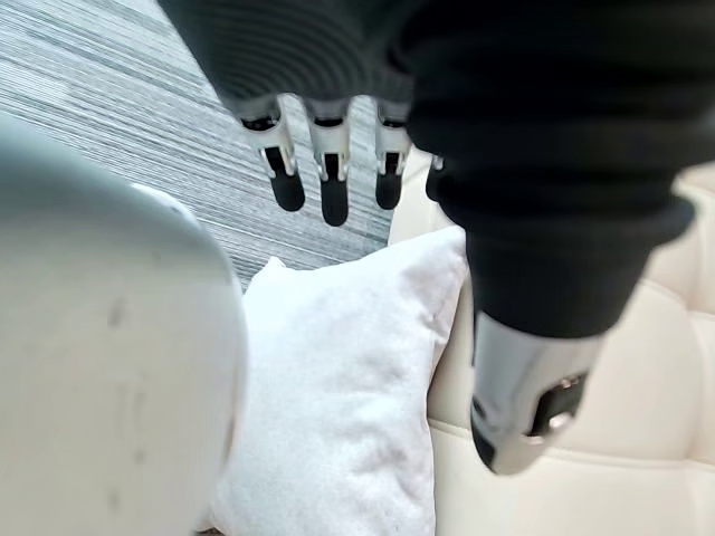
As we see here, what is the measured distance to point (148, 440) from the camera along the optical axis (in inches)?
6.12

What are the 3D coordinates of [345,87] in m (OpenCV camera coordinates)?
(-0.005, -0.043, 0.076)

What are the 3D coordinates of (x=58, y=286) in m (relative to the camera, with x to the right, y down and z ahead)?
(-0.108, 0.003, 0.118)

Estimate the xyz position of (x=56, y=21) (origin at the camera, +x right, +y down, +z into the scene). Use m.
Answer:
(-0.481, -0.395, 0.508)

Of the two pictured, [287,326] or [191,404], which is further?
[287,326]

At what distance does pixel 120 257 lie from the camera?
0.144 metres

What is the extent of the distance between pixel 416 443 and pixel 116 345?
23.4 centimetres

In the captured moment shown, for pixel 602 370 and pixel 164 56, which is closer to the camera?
pixel 602 370

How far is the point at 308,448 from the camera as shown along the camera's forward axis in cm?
30.6

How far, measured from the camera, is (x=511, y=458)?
0.086 metres

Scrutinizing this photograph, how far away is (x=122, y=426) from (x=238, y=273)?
17.46 inches

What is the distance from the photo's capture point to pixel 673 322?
1.263 feet

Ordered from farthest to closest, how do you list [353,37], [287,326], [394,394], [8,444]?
[287,326] → [394,394] → [8,444] → [353,37]

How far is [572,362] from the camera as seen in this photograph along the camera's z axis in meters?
0.066

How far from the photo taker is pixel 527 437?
80 mm

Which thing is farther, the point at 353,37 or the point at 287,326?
the point at 287,326

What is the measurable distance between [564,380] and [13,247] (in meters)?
0.161

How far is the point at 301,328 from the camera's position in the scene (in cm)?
37.0

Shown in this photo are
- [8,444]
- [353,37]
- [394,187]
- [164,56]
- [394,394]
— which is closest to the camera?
[353,37]

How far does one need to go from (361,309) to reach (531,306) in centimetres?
27.6

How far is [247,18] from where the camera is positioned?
61 mm

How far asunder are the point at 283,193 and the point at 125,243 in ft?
0.239

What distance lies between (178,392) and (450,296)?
0.868 ft
